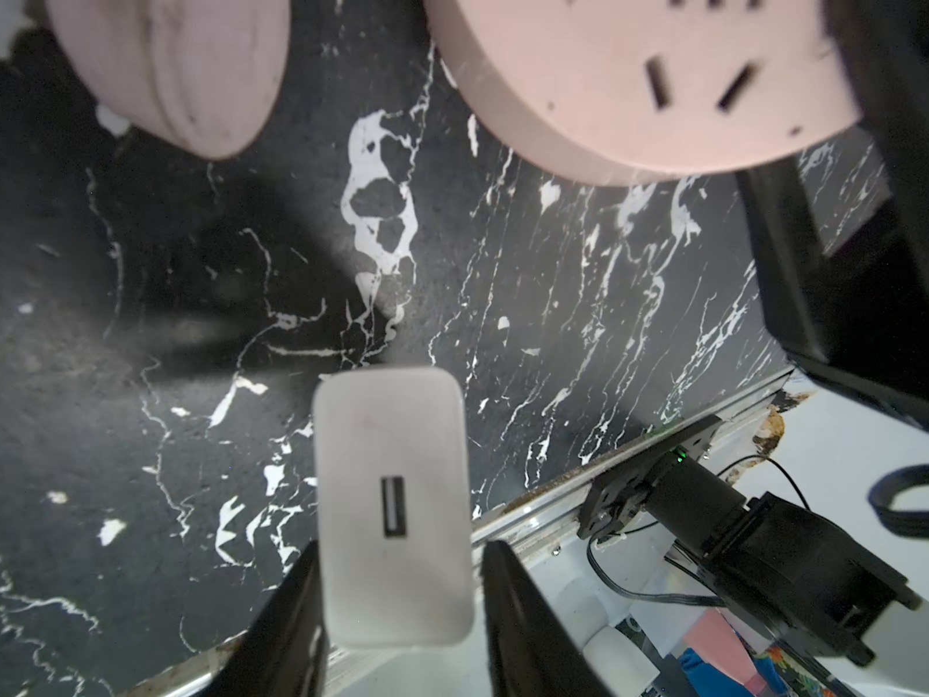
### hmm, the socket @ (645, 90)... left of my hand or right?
right

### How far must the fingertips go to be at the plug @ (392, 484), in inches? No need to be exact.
~1in

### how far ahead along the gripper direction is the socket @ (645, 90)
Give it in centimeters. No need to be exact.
~1cm

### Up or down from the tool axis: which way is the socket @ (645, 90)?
up

